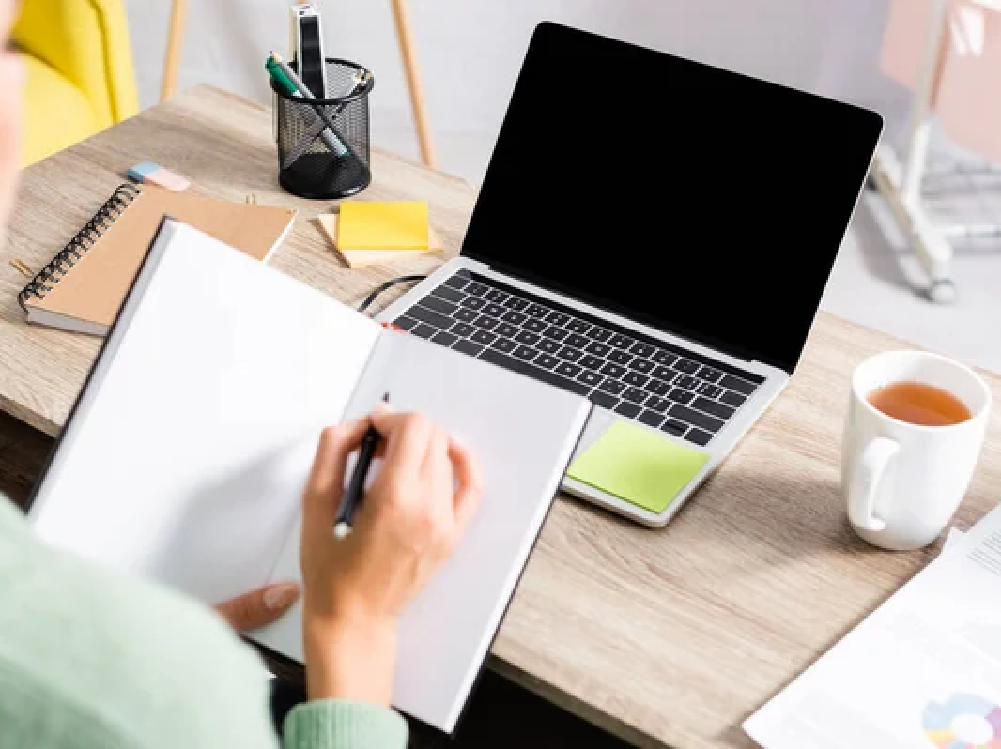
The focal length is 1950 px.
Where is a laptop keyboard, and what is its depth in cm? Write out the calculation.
Pixel: (583, 357)
Edge pixels: (421, 301), (740, 406)
Size in pixels = sqrt((740 - 421)^2 + (406 - 301)^2) = 336 px
Real size ≈ 25.7 cm
Depth = focal length * real size / size in pixels = 1950 * 25.7 / 336 = 149.2 cm
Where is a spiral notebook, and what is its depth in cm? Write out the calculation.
Pixel: (126, 244)
Edge pixels: (19, 301), (293, 211)
Size in pixels = sqrt((293 - 19)^2 + (301 - 211)^2) = 288 px
Real size ≈ 23.5 cm
Depth = focal length * real size / size in pixels = 1950 * 23.5 / 288 = 159.1 cm
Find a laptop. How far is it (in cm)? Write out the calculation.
Pixel: (648, 241)
Edge pixels: (509, 425), (795, 91)
Size in pixels = sqrt((795 - 509)^2 + (425 - 91)^2) = 440 px
Real size ≈ 33.7 cm
Depth = focal length * real size / size in pixels = 1950 * 33.7 / 440 = 149.4 cm
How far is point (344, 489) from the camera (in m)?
1.205
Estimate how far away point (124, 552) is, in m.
1.222
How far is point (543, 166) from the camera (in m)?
1.548
